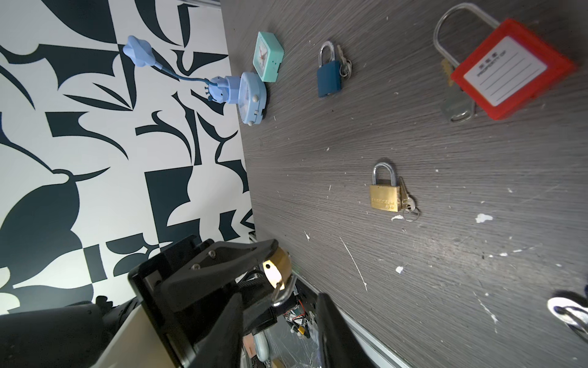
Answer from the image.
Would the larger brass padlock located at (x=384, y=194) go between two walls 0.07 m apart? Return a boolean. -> true
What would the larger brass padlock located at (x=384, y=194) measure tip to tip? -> 0.052 m
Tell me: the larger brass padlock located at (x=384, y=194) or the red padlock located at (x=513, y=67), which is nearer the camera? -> the red padlock
